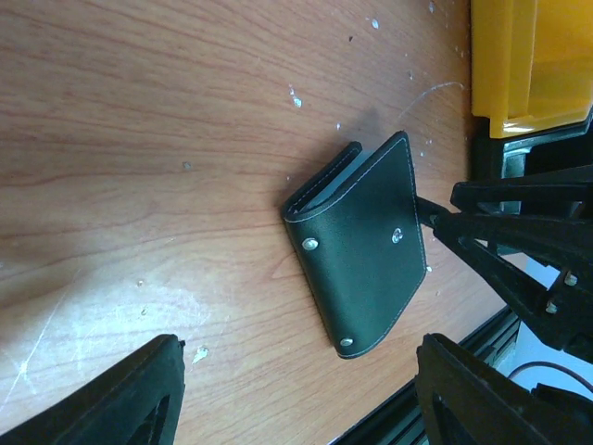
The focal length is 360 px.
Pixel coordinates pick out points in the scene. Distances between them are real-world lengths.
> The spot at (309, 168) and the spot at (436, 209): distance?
The real-world distance between the spot at (309, 168) and the spot at (436, 209) is approximately 79 mm.
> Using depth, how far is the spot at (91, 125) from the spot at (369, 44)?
The segment joining the spot at (91, 125) and the spot at (369, 44) has a length of 146 mm.
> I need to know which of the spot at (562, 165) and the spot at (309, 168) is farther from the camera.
Checking the spot at (562, 165) against the spot at (309, 168), the farther from the camera turns out to be the spot at (562, 165).
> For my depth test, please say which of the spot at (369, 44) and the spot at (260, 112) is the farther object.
Of the pair the spot at (369, 44) and the spot at (260, 112), the one farther out is the spot at (369, 44).
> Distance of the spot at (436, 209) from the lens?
Relative to the camera, the spot at (436, 209) sits at a depth of 200 mm.
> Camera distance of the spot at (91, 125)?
The camera depth at the spot at (91, 125) is 102 mm.
